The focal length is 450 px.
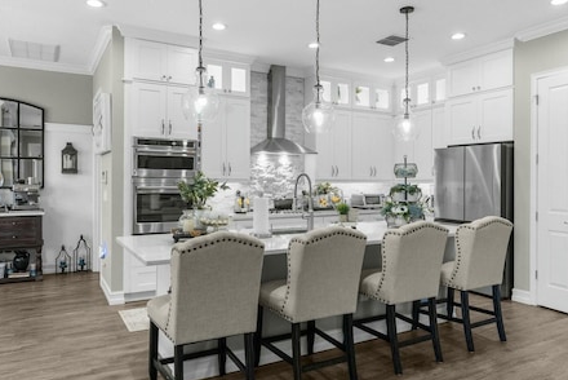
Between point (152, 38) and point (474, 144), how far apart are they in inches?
156

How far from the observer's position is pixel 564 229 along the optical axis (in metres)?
4.57

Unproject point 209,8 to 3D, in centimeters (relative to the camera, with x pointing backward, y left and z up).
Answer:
(-410, 70, 171)

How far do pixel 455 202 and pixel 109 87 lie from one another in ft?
13.9

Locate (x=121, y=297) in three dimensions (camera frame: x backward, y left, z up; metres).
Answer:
(-4.74, 1.73, -1.14)

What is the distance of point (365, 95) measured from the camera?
706cm

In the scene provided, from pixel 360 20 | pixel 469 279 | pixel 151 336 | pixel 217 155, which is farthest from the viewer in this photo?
pixel 217 155

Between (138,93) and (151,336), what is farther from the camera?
(138,93)

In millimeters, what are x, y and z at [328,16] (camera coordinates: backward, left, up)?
(-4350, -438, 1717)

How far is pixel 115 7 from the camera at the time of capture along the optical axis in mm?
4065

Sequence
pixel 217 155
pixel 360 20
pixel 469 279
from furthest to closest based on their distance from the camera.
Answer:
1. pixel 217 155
2. pixel 360 20
3. pixel 469 279

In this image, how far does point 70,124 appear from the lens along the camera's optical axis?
20.5 ft

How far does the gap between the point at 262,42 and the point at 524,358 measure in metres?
4.01

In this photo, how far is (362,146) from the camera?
22.8ft

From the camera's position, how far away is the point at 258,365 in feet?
10.5

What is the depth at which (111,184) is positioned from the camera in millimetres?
4767

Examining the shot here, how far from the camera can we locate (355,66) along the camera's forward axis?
6412 millimetres

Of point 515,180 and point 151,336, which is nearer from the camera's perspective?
point 151,336

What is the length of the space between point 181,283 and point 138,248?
63 cm

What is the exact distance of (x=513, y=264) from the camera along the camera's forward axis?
508 cm

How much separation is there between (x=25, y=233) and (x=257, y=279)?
14.4 ft

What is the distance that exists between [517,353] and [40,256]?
218 inches
